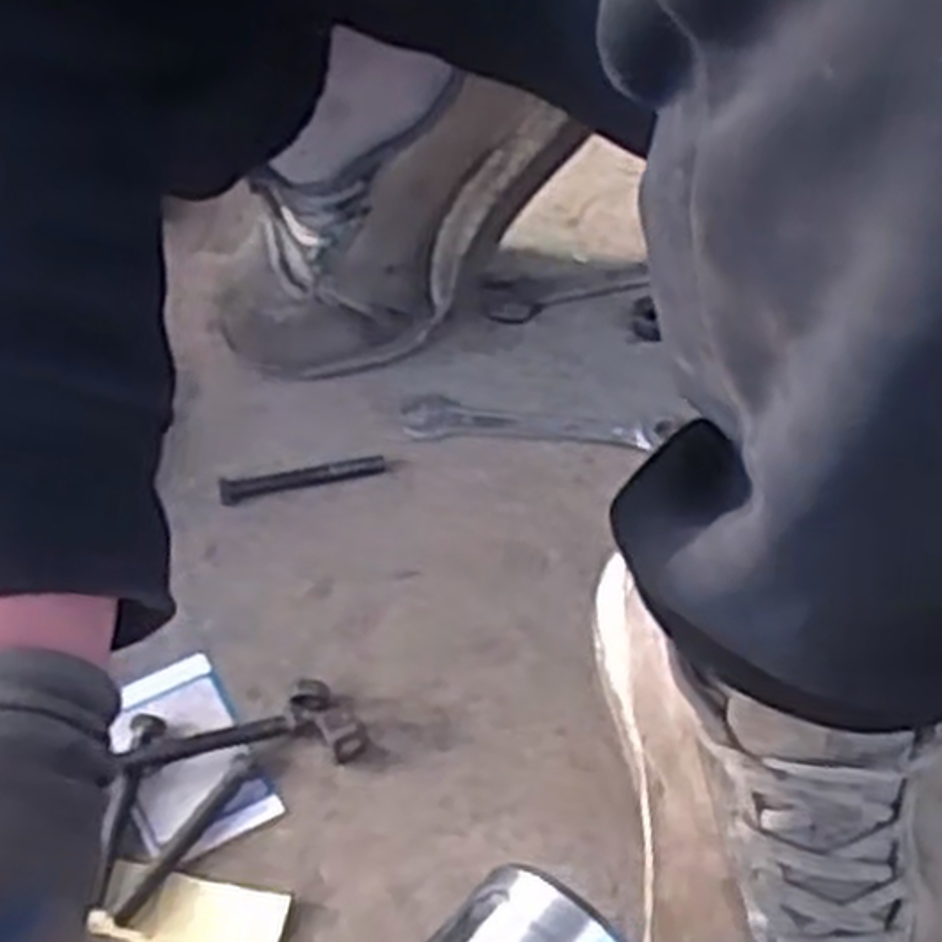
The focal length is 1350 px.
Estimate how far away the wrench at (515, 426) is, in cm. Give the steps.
Edge pixels: (400, 416), (673, 430)
True span across the view ≈ 14.5 cm
Span in the image = sqrt((673 - 400)^2 + (430 - 416)^2) = 273 px
Depth = focal length * true span / span in the image = 1350 * 14.5 / 273 = 71.7 cm
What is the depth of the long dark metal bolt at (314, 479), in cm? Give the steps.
Edge pixels: (219, 494), (391, 467)
True span across the view ≈ 8.8 cm
Span in the image = sqrt((391 - 219)^2 + (494 - 467)^2) = 174 px
Depth = focal length * true span / span in the image = 1350 * 8.8 / 174 = 68.3 cm
